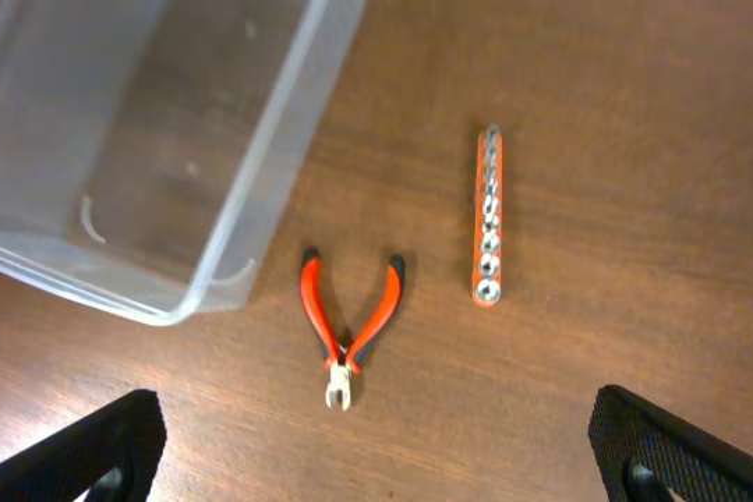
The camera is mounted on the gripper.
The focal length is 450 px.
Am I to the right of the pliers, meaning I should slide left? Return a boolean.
true
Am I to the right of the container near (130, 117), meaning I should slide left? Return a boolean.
true
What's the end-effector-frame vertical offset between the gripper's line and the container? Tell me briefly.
Roughly 0.011 m up.
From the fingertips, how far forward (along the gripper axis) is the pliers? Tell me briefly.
0.169 m forward.
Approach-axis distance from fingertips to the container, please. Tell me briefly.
About 0.296 m, forward only.
